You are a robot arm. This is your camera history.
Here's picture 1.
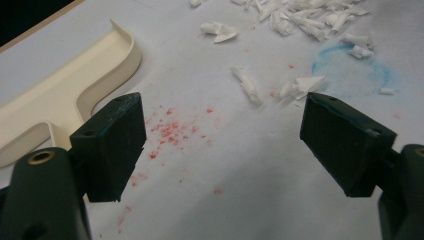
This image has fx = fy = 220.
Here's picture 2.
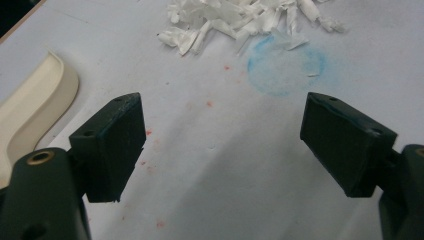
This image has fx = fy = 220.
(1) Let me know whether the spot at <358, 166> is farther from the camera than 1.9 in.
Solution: yes
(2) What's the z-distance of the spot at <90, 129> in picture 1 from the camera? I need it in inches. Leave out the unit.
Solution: 2.9
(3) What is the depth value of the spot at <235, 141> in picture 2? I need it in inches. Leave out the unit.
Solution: 4.8
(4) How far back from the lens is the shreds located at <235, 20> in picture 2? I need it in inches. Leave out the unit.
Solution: 6.4
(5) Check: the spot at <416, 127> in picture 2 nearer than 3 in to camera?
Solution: no
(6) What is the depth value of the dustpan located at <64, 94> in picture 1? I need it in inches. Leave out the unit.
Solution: 8.5
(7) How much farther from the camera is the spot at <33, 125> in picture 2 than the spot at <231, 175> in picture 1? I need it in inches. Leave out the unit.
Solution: 1.7
